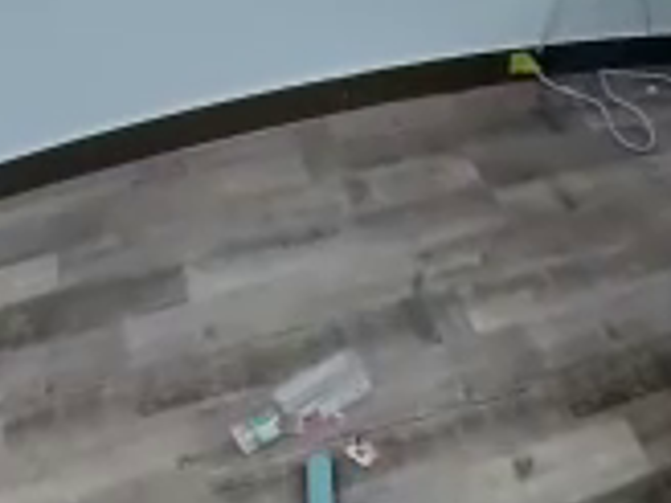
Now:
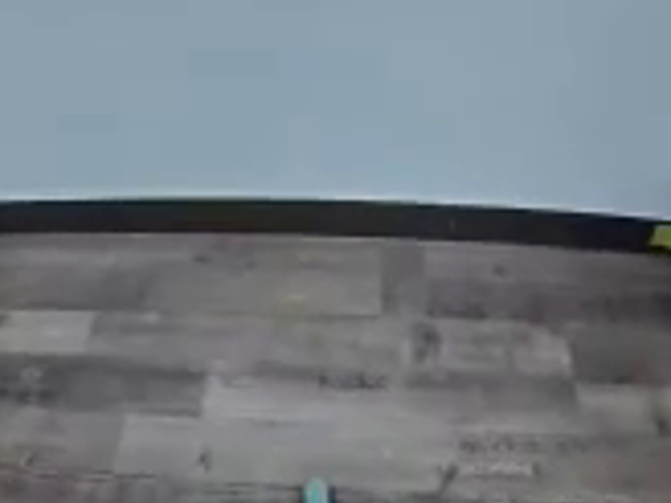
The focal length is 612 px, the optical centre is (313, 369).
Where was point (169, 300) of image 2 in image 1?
[122, 222]
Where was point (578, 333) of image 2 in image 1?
[476, 151]
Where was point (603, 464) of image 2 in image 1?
[534, 240]
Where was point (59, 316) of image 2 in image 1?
[23, 267]
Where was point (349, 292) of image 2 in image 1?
[278, 171]
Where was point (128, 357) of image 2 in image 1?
[104, 278]
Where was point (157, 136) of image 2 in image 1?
[72, 79]
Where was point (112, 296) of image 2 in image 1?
[67, 235]
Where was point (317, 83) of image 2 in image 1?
out of view
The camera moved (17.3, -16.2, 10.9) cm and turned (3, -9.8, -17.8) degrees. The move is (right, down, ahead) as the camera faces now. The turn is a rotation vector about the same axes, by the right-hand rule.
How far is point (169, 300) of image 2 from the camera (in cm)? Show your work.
Same point in image 1: (122, 222)
Lens distortion: too large to triangulate
Estimated depth ≈ 104.1 cm
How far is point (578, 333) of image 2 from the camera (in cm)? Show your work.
Same point in image 1: (476, 151)
Lens distortion: too large to triangulate
Estimated depth ≈ 98.3 cm
